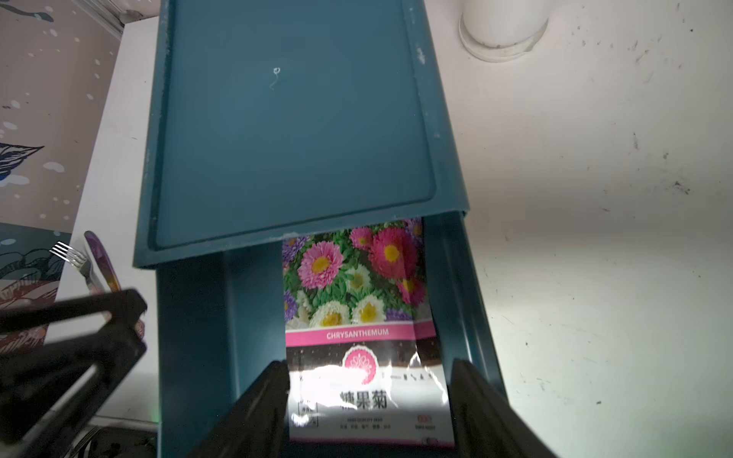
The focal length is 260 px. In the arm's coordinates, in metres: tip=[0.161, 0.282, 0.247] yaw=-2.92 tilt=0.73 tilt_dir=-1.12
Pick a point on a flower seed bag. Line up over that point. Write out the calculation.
Flower seed bag: at (357, 317)
Going straight down, the gripper lands at: (390, 340)
Gap right in the picture ≈ -0.023 m
Gap up in the picture ≈ 0.013 m
Picture right, in the arm's axes = (cos(yaw), sin(yaw)) = (cos(-2.92), sin(-2.92)) = (-0.976, -0.220)
Picture up, in the arm's axes = (-sin(yaw), cos(yaw)) = (0.220, -0.976)
Move = gap right × picture right + gap up × picture up = -0.023 × (-0.976, -0.220) + 0.013 × (0.220, -0.976) = (0.025, -0.008) m
Goal = tip + move = (0.161, 0.282) + (0.025, -0.008) = (0.186, 0.274) m
Distance to move = √(0.025² + (-0.008)²) = 0.026 m
Already lined up (within 0.02 m)? 0.026 ≥ 0.02, so no
